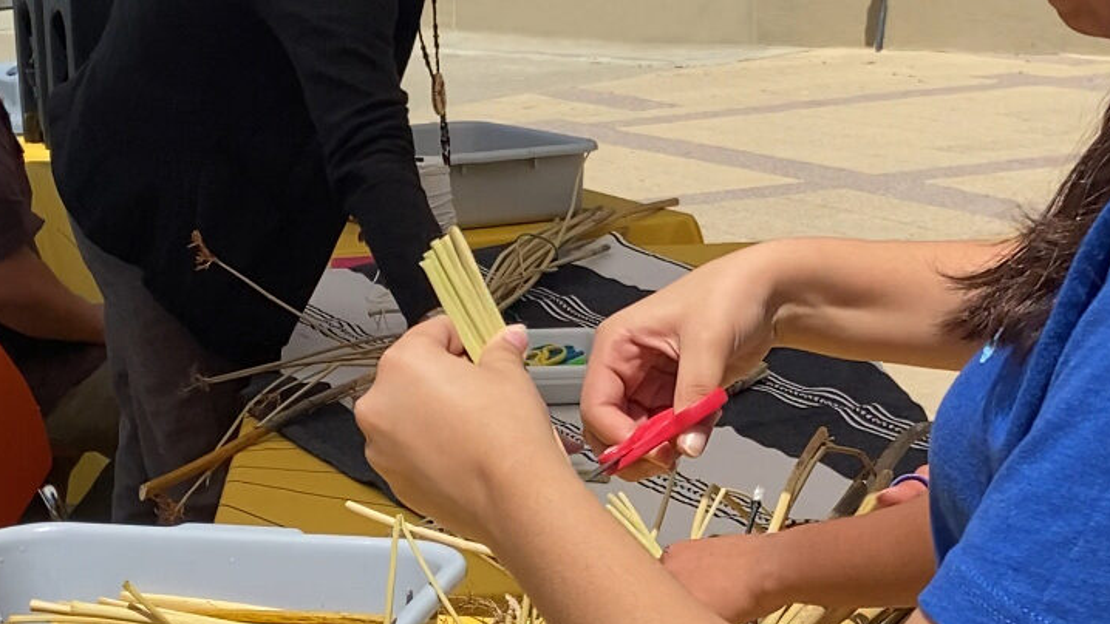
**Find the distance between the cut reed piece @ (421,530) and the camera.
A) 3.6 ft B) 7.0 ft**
B

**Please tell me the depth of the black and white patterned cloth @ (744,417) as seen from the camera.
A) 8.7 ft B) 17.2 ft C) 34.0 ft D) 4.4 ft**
A

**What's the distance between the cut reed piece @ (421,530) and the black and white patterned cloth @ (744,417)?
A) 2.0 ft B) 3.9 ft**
A

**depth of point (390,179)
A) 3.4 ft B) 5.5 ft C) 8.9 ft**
C

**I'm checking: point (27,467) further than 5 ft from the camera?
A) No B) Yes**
B

